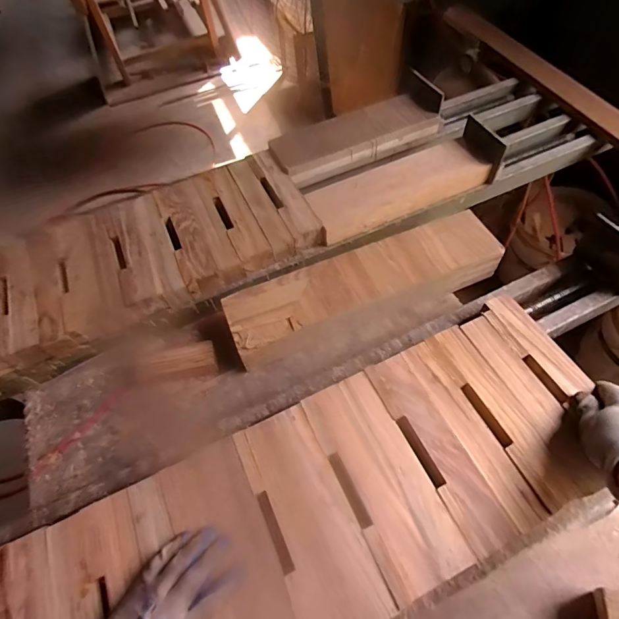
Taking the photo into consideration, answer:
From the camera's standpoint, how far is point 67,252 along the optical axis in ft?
2.332

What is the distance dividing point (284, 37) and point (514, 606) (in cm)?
237.6

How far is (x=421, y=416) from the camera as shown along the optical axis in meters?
0.523

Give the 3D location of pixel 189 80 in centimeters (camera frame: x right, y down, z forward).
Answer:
(-71.7, -137.2, 239.9)

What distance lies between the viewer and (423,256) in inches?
27.03

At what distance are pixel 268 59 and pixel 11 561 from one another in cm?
272.7

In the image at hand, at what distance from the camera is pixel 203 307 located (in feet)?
2.321

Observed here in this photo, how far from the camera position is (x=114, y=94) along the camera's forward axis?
2387 mm

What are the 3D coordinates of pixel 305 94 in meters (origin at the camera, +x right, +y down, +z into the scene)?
(-0.023, -1.131, 2.104)

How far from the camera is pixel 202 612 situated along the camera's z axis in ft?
1.334

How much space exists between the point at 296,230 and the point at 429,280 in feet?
0.804

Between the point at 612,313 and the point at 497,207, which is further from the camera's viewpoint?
the point at 497,207

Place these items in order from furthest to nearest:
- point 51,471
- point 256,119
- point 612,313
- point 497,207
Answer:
point 256,119 → point 497,207 → point 612,313 → point 51,471

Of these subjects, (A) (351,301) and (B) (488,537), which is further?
(A) (351,301)

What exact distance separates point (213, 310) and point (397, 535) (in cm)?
45.6

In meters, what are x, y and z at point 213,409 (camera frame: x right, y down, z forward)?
(-0.155, 0.160, 0.643)

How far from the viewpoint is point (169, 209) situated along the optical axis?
0.744m

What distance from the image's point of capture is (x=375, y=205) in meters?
0.738

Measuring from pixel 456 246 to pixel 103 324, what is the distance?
610 millimetres

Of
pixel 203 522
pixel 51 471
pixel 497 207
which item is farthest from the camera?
pixel 497 207

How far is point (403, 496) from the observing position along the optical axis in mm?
474

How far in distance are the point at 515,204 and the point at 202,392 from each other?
122.5 cm

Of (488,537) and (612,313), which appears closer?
(488,537)
